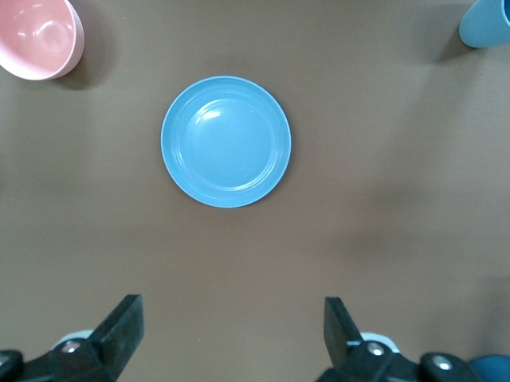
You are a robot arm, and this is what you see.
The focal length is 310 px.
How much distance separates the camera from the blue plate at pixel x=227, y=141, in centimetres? 48.5
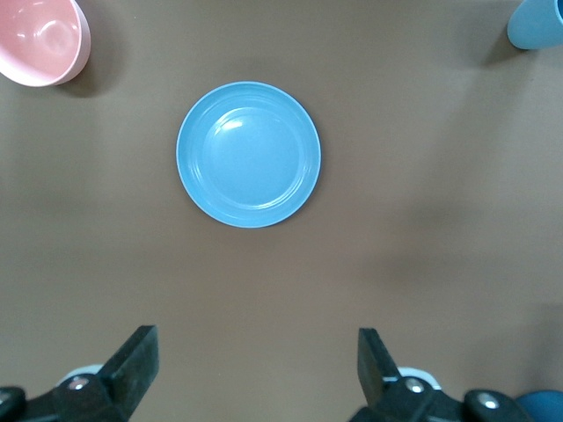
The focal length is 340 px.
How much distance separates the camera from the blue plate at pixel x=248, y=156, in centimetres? 48.4
